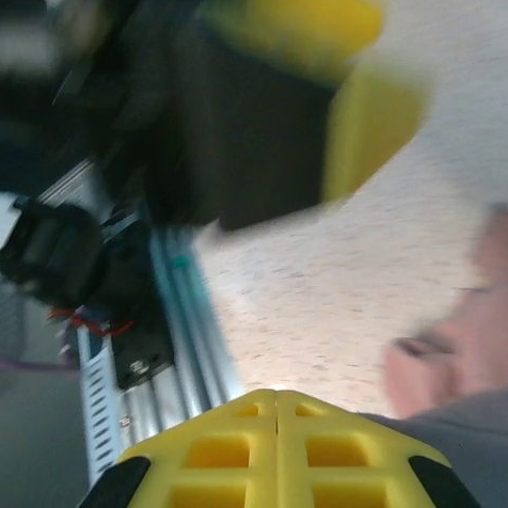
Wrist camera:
The cloth at (x=485, y=366) would fall on which page of a book spread, right or left, if the image is printed mirrored? Answer in JSON.
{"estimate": "left"}

In standard image coordinates, is the x value of the pink fabric at (x=475, y=345) greater than half the image width? Answer in JSON.
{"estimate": "yes"}

